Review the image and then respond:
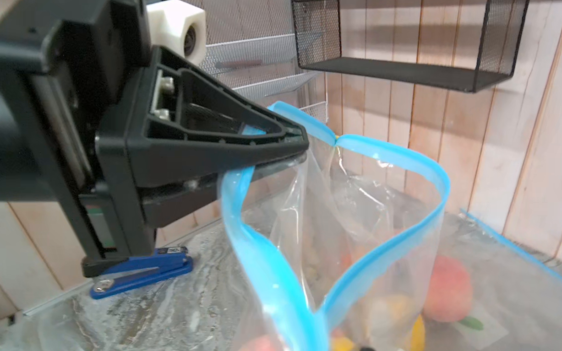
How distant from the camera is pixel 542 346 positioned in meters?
0.310

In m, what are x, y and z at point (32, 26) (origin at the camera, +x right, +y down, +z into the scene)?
(-0.065, -0.037, 0.096)

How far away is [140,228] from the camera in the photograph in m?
0.126

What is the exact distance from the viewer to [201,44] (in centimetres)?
19.3

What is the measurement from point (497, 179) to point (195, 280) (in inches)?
20.67

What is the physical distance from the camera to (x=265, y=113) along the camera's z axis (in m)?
0.152

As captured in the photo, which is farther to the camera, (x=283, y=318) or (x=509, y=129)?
(x=509, y=129)

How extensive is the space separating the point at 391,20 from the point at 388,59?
0.203 feet

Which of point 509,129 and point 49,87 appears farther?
point 509,129

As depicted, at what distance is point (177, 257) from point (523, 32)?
60.4 centimetres

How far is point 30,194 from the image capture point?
123 mm

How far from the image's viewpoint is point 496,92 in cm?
43.5

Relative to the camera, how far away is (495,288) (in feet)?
1.274

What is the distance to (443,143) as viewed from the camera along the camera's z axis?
0.530 m

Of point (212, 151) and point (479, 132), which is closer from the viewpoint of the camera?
point (212, 151)

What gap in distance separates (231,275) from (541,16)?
0.566 m

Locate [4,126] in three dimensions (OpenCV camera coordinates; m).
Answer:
(-0.084, -0.014, 0.110)
